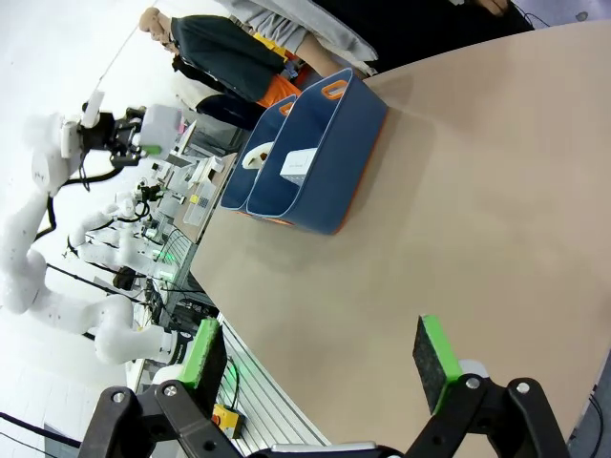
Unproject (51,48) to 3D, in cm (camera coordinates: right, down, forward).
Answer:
(-371.3, -273.1, 347.9)

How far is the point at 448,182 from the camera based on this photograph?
39.4cm

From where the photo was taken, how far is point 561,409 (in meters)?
0.194

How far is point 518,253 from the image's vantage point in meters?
0.287

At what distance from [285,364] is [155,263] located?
72.09 inches

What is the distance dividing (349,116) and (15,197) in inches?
218.23

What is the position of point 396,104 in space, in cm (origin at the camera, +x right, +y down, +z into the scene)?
(15.4, -22.4, 54.8)

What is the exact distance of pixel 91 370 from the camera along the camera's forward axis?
3659 millimetres

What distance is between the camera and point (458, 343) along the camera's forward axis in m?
0.305

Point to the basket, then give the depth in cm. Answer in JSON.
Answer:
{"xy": [328, 157], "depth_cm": 50.2}

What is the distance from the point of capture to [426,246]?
38.7cm

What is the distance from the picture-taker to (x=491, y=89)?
15.06 inches

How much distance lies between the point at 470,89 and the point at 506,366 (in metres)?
0.363

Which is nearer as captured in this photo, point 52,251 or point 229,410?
point 229,410

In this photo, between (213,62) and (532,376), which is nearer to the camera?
(532,376)

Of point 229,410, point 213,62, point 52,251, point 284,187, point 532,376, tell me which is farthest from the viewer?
point 52,251

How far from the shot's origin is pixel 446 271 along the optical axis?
352 millimetres

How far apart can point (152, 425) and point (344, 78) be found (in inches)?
23.26
